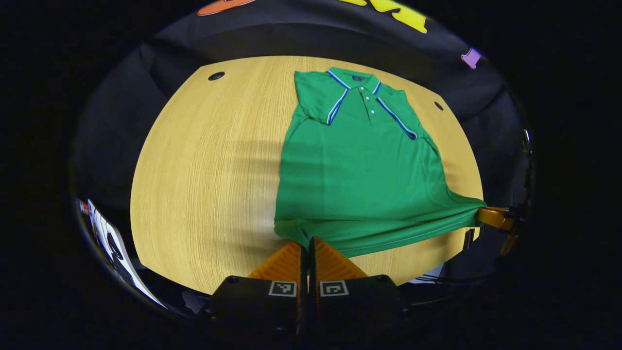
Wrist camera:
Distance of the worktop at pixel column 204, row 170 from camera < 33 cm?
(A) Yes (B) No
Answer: A
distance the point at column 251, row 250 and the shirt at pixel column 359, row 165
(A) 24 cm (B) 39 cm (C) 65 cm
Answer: A
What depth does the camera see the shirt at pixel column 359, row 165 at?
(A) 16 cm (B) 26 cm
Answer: B
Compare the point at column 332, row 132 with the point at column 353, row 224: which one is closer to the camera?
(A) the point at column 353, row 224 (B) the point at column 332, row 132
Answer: A
